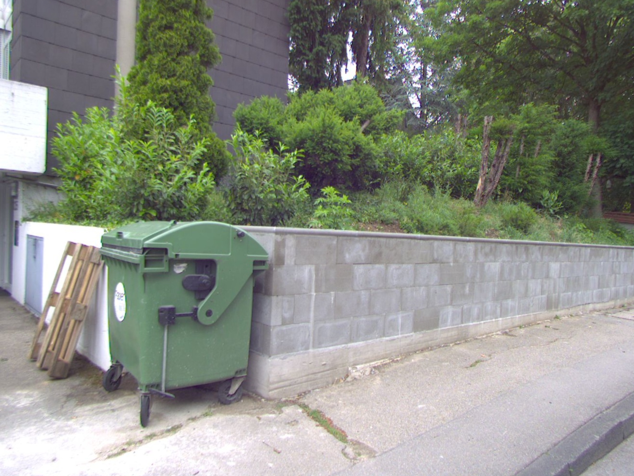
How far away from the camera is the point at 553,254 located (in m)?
7.67

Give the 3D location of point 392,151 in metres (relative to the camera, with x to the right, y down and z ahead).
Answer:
(1.63, -1.79, 10.39)

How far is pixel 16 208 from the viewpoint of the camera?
8281mm

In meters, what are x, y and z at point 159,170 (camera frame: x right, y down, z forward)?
(-1.69, -0.70, 5.16)

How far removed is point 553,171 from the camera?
12741 mm

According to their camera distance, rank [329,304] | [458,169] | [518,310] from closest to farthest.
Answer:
1. [329,304]
2. [518,310]
3. [458,169]

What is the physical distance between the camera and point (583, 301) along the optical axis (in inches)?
338

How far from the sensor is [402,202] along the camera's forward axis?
8.33 m

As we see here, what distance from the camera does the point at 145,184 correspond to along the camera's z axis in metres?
4.81

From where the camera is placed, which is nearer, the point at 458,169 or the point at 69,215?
the point at 69,215

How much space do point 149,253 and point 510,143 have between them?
32.3 feet

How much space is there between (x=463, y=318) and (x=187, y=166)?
373cm

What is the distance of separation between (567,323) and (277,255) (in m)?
5.36

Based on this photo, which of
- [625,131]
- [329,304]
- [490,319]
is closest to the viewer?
[329,304]

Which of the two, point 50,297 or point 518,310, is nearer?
point 50,297

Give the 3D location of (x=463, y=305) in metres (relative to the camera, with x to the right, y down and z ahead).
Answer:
(1.82, 0.81, 5.98)

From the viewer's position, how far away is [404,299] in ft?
17.0

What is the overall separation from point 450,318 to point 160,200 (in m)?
3.60

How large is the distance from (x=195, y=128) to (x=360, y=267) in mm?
2527

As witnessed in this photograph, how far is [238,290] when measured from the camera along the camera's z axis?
3662mm

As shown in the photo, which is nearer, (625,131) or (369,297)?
(369,297)

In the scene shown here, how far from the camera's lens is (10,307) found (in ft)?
24.0

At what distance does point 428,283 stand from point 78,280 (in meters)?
3.68
